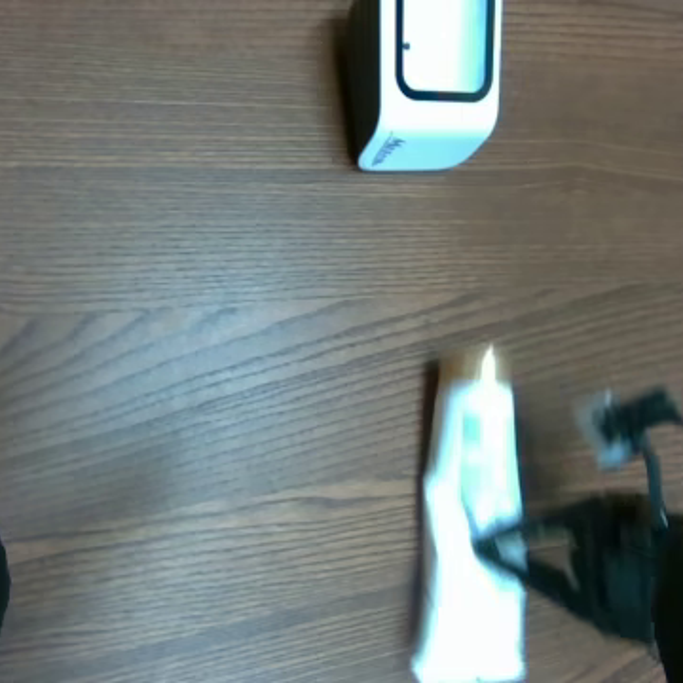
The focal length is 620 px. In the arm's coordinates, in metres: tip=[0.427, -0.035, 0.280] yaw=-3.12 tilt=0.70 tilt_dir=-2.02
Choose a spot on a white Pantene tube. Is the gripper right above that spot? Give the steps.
White Pantene tube: pixel (471, 628)
Where the gripper would land: (143, 471)
Gap right in the picture ≈ 0.210 m
Gap up in the picture ≈ -0.103 m
Picture right, in the arm's axes = (cos(yaw), sin(yaw)) = (cos(-3.12), sin(-3.12)) = (-1.000, -0.022)
Picture up, in the arm's axes = (-sin(yaw), cos(yaw)) = (0.022, -1.000)
Move = gap right * picture right + gap up * picture up = 0.210 * (-1.000, -0.022) + (-0.103) * (0.022, -1.000) = (-0.212, 0.098) m
Goal = tip + move = (0.427, -0.035) + (-0.212, 0.098) = (0.215, 0.063) m
Length of the move = sqrt((-0.212)^2 + 0.098^2) = 0.234 m
Lined up (within 0.02 m)? 0.234 >= 0.02, so no
